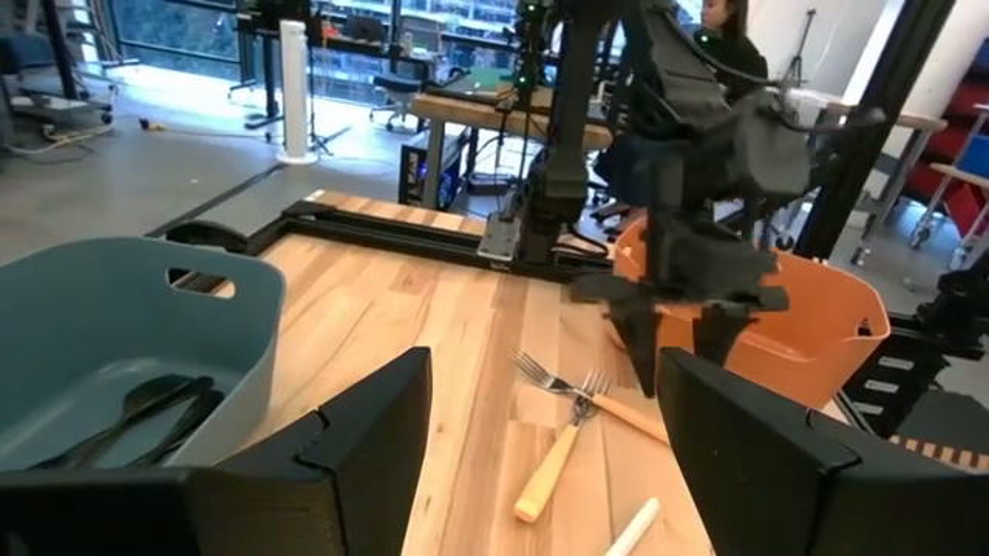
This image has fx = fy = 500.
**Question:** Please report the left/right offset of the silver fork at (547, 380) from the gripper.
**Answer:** Right: 0.038 m.

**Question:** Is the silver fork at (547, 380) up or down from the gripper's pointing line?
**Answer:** Down.

